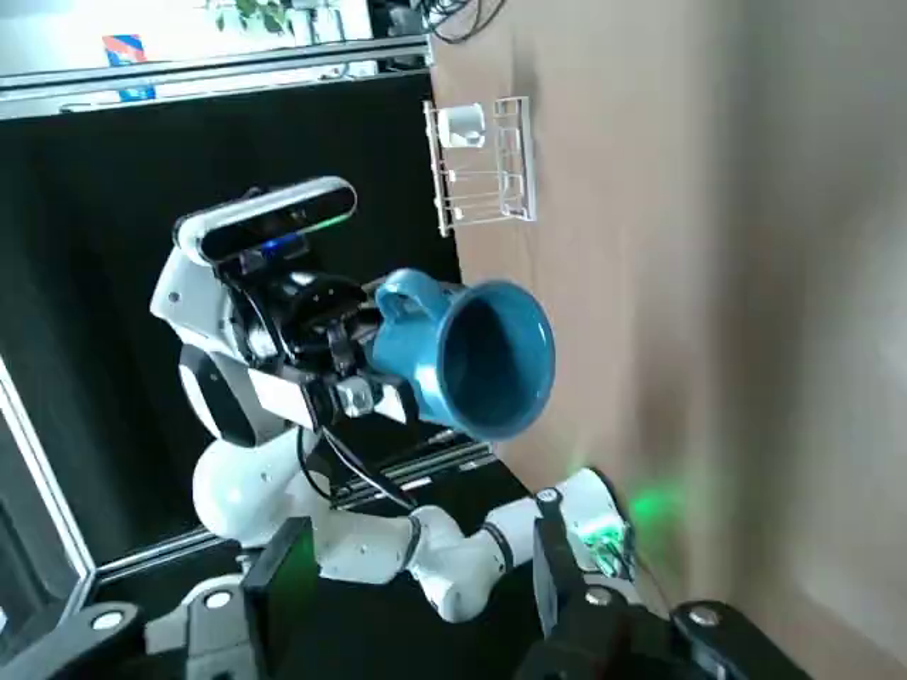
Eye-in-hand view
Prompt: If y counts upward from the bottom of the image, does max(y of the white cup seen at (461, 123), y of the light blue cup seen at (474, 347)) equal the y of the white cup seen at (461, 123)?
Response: Yes.

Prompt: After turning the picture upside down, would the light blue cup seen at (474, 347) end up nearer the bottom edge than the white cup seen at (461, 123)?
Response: No.

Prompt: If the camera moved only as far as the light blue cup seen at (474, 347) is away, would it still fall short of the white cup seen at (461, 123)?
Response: Yes.

